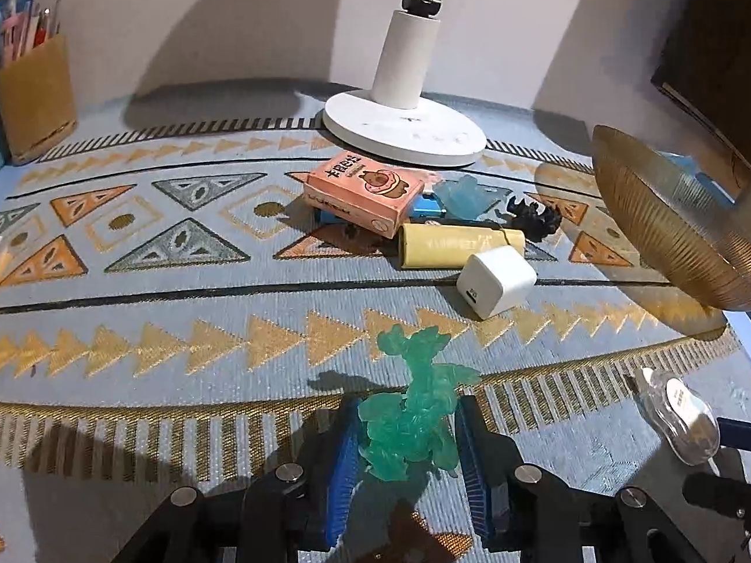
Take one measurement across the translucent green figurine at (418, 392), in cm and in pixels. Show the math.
True size ≈ 5.6 cm
Edges: (396, 481), (436, 327)
Size in pixels = √((436 − 396)² + (481 − 327)²) = 159 px
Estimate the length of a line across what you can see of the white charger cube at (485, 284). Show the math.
True size ≈ 4.0 cm
Edges: (461, 295), (530, 264)
Size in pixels = √((530 − 461)² + (295 − 264)²) = 76 px
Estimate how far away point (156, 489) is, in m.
0.093
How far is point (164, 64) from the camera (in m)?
0.251
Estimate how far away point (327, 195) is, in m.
0.176
